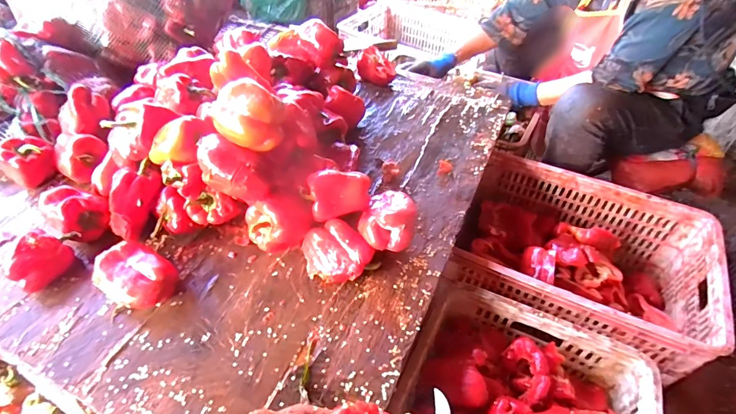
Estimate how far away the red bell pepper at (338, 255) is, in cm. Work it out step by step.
Opposite edges: (302, 251), (374, 251)
True size ≈ 11.6 cm
Size in pixels = 374 − 302 = 72 px
Focal length ≈ 410 px
Distance = focal length × true size / size in pixels = 410 × 11.6 / 72 = 66.1 cm
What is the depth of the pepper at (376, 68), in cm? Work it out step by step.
Opposite edges: (358, 54), (390, 82)
True size ≈ 11.5 cm
Size in pixels = √((390 − 358)² + (82 − 54)²) = 43 px
Distance = focal length × true size / size in pixels = 410 × 11.5 / 43 = 109.7 cm
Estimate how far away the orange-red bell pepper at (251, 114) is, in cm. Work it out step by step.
Opposite edges: (208, 113), (284, 113)
True size ≈ 11.6 cm
Size in pixels = 284 − 208 = 76 px
Distance = focal length × true size / size in pixels = 410 × 11.6 / 76 = 62.6 cm
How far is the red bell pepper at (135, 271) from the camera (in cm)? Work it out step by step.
Opposite edges: (91, 277), (179, 277)
True size ≈ 13.4 cm
Size in pixels = 179 − 91 = 88 px
Distance = focal length × true size / size in pixels = 410 × 13.4 / 88 = 62.4 cm
